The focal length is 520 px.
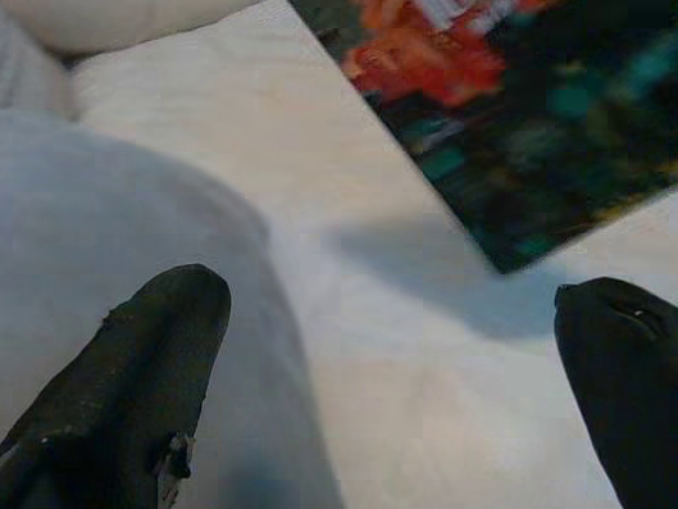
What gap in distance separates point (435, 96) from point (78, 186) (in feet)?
0.590

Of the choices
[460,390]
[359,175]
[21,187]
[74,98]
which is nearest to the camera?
[21,187]

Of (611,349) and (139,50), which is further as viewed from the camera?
(139,50)

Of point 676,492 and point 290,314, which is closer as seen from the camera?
point 676,492

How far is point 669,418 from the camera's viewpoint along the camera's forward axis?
69mm

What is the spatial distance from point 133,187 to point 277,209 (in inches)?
8.29

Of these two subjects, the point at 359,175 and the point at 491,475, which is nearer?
the point at 491,475

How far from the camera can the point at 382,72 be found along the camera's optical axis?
0.265m

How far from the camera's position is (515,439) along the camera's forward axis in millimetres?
289

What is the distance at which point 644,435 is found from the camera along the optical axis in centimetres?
7.4

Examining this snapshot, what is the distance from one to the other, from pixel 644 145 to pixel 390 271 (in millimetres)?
203

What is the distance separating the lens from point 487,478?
0.911 ft

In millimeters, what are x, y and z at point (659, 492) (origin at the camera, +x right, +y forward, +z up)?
(45, 72, -33)

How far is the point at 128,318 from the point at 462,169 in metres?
0.224

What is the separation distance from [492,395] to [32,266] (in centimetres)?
24.8

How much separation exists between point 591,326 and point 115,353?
0.244ft

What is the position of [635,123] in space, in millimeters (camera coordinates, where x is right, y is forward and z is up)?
(132, 229, 58)

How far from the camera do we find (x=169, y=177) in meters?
0.326

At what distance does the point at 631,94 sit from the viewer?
8.86 inches

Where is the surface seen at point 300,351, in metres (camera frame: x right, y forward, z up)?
(-0.026, 0.359, -0.067)

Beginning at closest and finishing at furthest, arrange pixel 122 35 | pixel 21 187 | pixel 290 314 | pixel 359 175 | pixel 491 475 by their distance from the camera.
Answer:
pixel 21 187, pixel 491 475, pixel 290 314, pixel 359 175, pixel 122 35

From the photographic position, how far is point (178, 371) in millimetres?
80

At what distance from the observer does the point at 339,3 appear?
0.259 metres
